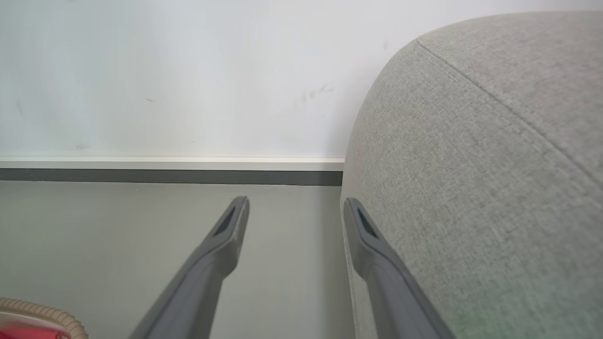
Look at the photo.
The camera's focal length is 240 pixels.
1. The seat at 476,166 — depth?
103 millimetres
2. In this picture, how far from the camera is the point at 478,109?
118 millimetres
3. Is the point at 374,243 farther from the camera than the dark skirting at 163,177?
no
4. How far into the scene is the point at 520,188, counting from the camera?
84 millimetres
